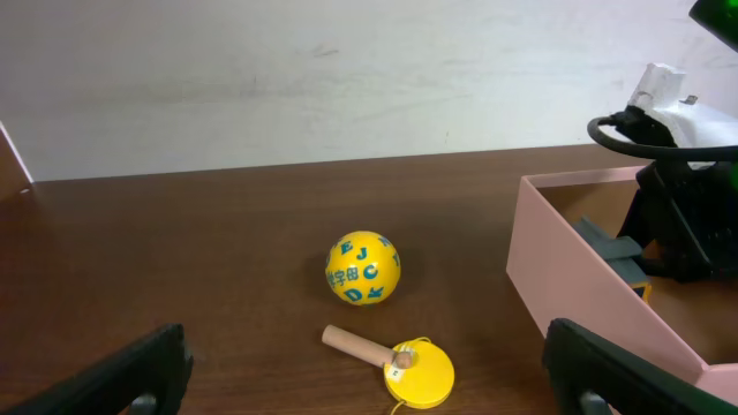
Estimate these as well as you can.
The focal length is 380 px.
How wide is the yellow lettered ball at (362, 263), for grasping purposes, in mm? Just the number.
64
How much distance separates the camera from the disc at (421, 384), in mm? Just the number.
256
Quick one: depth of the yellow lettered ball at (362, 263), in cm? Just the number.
32.0
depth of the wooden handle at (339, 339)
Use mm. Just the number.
287
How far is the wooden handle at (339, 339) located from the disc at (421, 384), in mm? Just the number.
69
